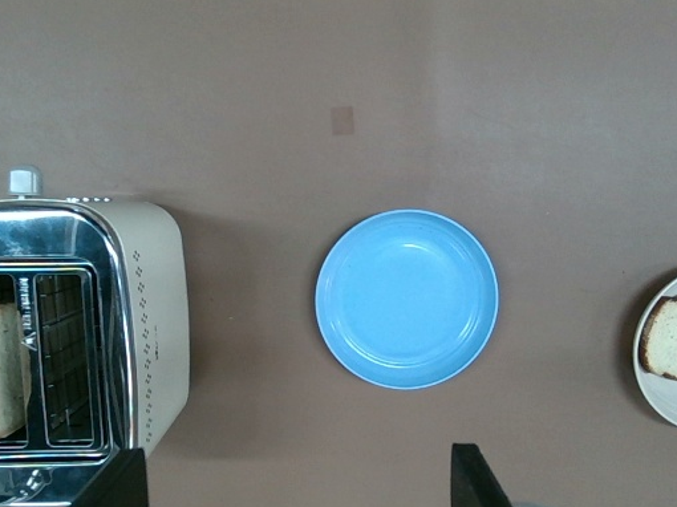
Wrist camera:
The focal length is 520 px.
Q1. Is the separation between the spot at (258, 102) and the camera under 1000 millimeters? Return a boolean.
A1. True

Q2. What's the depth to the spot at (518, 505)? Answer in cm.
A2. 60.9 centimeters.

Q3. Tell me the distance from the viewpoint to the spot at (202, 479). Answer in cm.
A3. 59.7 centimeters.

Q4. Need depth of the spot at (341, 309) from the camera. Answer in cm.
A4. 56.9 centimeters.

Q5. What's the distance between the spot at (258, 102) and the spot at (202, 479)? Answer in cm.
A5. 43.7 centimeters.

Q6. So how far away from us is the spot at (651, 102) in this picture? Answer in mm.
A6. 562 millimeters.

